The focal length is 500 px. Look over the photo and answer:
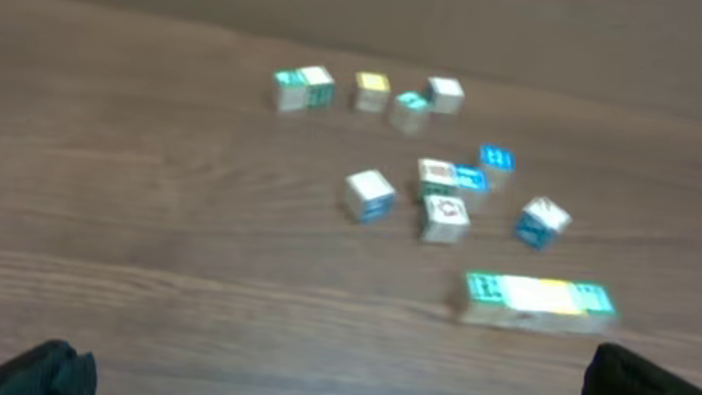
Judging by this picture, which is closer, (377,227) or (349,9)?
(377,227)

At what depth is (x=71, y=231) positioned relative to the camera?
0.363m

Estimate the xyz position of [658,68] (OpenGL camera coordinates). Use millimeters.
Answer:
(409, 172, -680)

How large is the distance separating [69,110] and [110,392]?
280mm

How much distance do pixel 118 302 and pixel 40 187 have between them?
12.9 cm

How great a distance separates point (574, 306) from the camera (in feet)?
1.291

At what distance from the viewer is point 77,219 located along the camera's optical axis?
1.219 ft

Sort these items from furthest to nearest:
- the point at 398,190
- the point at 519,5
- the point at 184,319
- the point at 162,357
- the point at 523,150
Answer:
1. the point at 519,5
2. the point at 523,150
3. the point at 398,190
4. the point at 184,319
5. the point at 162,357

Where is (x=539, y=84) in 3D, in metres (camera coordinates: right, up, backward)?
(0.258, 0.155, -0.698)

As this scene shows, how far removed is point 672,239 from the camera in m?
0.532

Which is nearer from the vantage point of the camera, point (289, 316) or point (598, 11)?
point (289, 316)

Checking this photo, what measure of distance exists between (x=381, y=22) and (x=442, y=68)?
10.4 centimetres

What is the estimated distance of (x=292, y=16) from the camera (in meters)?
0.626

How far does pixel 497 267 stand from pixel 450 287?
0.184 ft

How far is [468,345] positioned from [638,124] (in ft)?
1.555

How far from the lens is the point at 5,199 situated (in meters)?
0.367

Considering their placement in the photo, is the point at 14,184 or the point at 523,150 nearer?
the point at 14,184

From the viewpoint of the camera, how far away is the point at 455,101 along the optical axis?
1.905ft

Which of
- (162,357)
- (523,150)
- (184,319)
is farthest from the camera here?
(523,150)

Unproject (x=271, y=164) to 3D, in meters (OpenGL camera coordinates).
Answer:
(-0.075, 0.031, -0.465)

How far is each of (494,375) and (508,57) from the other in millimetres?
444

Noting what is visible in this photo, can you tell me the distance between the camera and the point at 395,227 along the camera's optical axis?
449 mm

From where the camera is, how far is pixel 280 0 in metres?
0.612
